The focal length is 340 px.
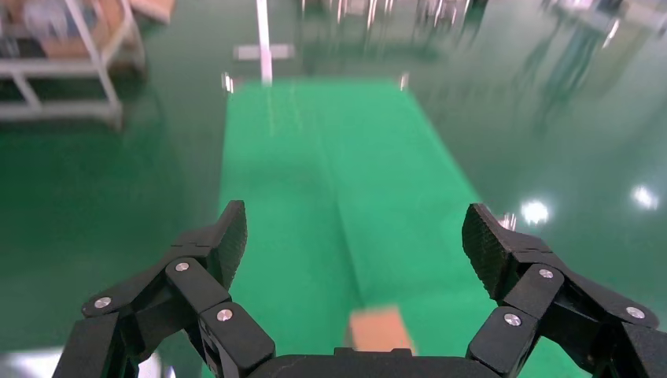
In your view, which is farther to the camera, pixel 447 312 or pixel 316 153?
pixel 316 153

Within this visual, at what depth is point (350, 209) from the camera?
0.767 meters

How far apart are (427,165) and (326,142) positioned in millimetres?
276

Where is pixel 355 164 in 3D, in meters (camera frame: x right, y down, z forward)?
(0.051, -0.072, 0.869)

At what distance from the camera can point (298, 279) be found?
2.134 feet

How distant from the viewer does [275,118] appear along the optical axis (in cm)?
102.9

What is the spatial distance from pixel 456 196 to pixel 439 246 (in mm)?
150

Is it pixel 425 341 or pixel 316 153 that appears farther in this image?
pixel 316 153

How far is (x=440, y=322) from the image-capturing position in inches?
22.55

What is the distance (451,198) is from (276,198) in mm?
399

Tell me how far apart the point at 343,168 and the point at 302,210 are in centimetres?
16.3

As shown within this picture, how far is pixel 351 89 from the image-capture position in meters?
1.125

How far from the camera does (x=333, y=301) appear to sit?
616 mm

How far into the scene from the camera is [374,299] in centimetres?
61.6

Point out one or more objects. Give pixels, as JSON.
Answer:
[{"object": "box", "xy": [379, 328]}]

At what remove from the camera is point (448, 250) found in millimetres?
680

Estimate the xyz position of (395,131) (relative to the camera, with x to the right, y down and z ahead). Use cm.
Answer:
(16.6, -17.2, 95.7)
